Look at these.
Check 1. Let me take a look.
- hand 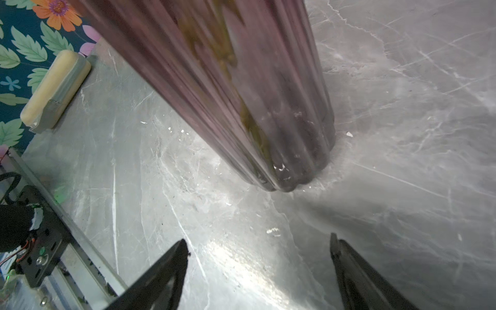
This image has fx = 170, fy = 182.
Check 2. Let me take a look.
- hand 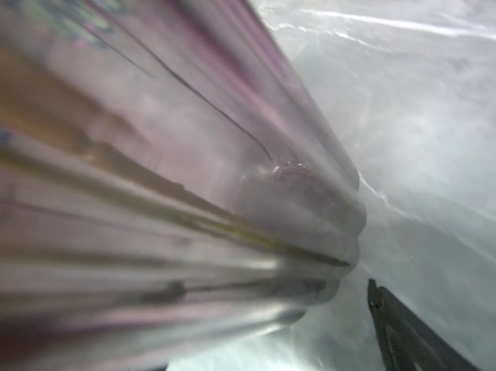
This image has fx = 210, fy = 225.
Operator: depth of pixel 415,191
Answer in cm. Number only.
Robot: 10.6
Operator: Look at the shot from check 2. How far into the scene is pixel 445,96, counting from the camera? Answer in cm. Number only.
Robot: 11.0
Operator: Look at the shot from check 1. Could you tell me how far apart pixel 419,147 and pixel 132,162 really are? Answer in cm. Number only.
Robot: 34.9
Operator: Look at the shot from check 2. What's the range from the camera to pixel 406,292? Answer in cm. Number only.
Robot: 9.8
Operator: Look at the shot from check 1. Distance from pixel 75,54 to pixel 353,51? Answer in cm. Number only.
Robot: 56.6
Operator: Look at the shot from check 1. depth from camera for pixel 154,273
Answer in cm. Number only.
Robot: 6.8
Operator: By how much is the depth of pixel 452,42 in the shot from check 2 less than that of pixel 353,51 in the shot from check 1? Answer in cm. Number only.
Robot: 8.1
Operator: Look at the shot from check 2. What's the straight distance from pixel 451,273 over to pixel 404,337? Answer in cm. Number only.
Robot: 5.2
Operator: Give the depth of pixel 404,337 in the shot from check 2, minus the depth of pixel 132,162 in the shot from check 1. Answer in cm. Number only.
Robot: -19.8
